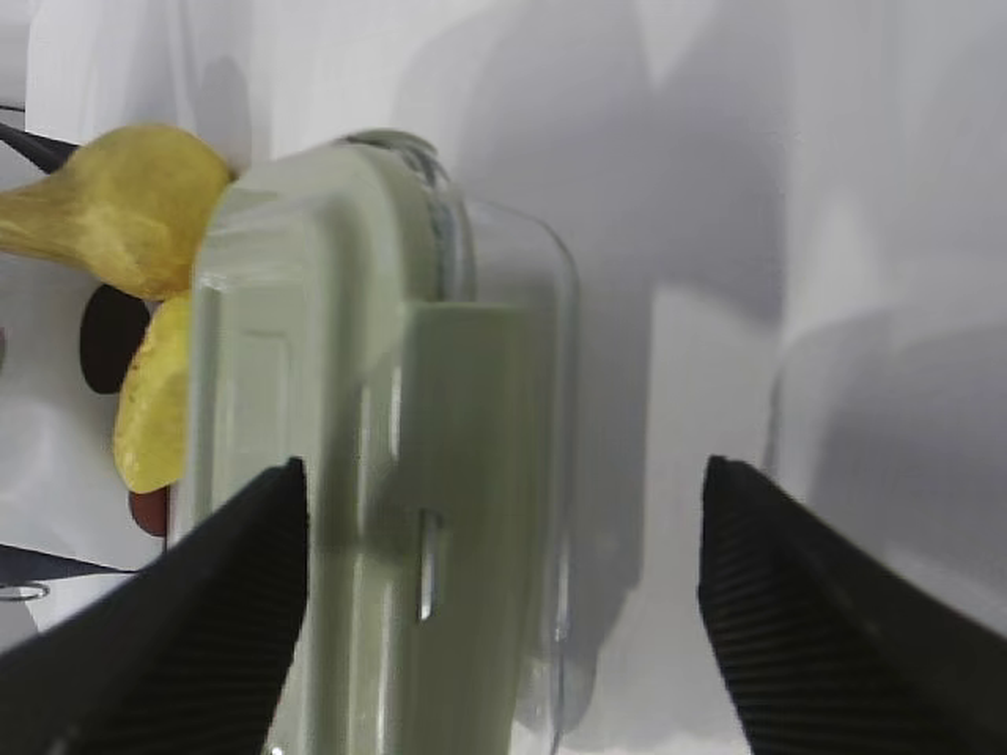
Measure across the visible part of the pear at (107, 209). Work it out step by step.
Physical size ≈ 6.3 cm
Endpoints: (86, 268), (137, 126)
Apparent size = sqrt((137 - 86)^2 + (268 - 126)^2) = 151 px
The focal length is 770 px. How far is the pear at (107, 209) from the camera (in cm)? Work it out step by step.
Distance from the camera = focal length * physical size / apparent size = 770 * 6.3 / 151 = 32.1 cm
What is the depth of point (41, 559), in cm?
39.1
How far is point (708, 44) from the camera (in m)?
0.15
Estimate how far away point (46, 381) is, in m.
0.35
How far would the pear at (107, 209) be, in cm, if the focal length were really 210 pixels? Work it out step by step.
Distance from the camera = focal length * physical size / apparent size = 210 * 6.3 / 151 = 8.8 cm
